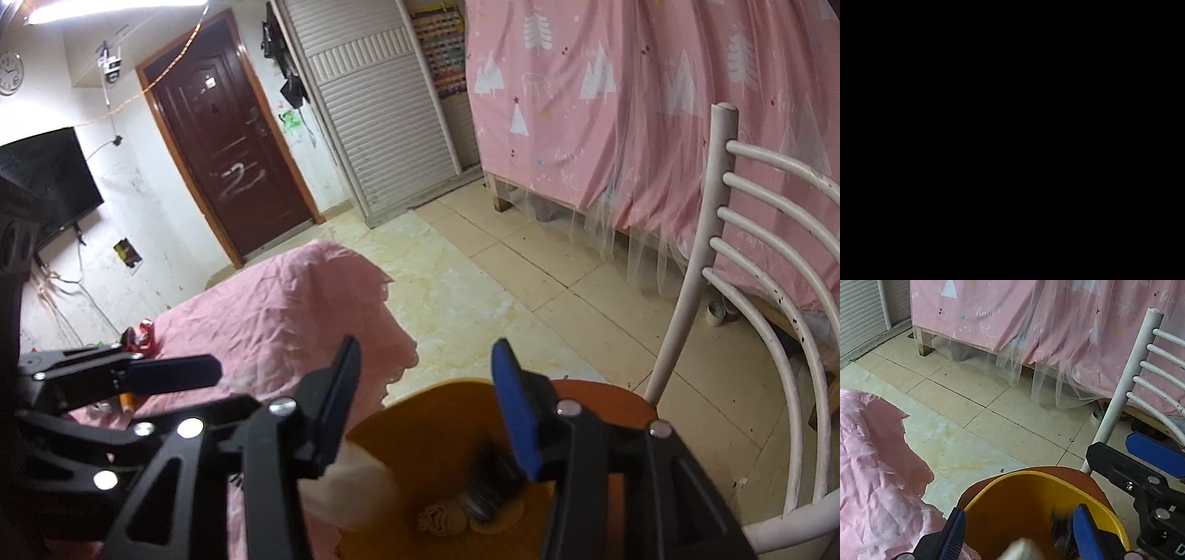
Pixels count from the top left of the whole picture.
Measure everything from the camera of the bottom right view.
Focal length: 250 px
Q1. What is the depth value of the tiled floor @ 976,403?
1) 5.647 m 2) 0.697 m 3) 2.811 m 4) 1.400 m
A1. 4

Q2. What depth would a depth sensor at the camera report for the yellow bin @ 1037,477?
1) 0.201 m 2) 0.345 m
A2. 2

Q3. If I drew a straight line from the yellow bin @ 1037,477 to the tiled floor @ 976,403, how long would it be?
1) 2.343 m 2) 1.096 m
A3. 2

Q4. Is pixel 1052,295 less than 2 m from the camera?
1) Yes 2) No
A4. 1

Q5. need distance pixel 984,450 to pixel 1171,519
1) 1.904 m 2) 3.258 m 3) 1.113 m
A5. 3

